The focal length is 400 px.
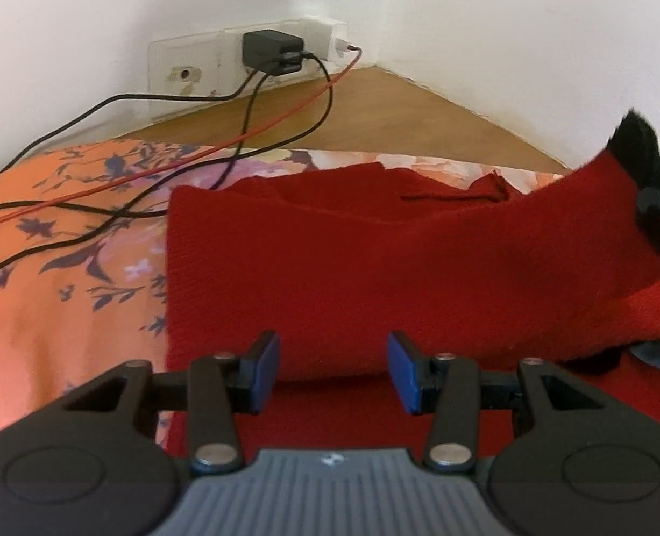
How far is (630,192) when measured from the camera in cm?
19.3

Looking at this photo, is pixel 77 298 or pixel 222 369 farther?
pixel 77 298

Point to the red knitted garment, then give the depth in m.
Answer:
(382, 277), 0.237 m

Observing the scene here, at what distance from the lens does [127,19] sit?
293 millimetres

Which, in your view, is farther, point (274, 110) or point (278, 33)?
point (274, 110)

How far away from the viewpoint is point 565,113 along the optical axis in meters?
0.476

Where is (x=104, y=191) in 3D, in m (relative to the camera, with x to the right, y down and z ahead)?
(-0.185, -0.061, 0.288)

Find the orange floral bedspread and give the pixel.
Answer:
[32,298]

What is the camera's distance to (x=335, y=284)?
236mm

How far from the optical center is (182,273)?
0.236m

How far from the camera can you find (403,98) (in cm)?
56.0

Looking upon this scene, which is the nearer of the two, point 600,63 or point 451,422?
point 451,422

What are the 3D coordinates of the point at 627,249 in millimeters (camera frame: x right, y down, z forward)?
(177, -8, 191)

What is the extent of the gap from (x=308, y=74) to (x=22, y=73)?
382 mm

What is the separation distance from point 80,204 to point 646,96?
25.95 inches

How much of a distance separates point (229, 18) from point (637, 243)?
0.447 m

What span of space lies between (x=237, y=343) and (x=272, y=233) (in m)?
0.080

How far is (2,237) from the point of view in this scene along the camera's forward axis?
0.231 metres

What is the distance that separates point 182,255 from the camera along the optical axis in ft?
0.797
